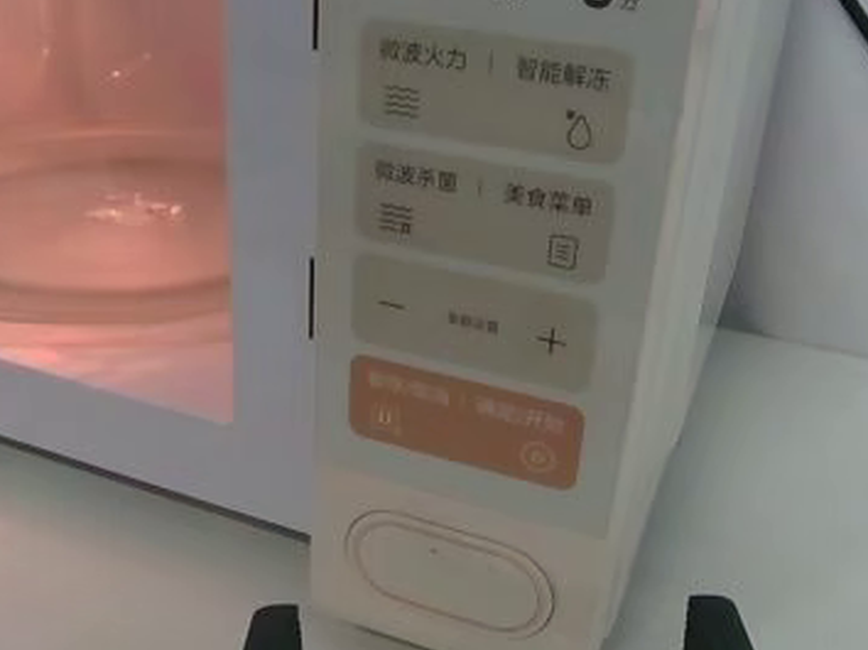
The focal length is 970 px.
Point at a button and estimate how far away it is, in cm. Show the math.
Position in the image: (449, 577)
Endpoints: (349, 539), (553, 610)
Apparent size = sqrt((553 - 349)^2 + (610 - 539)^2) = 216 px
Physical size ≈ 5.7 cm
Depth = focal length * physical size / apparent size = 970 * 5.7 / 216 = 25.6 cm
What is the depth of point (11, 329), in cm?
34.5
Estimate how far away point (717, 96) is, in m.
0.22
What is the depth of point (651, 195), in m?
0.20
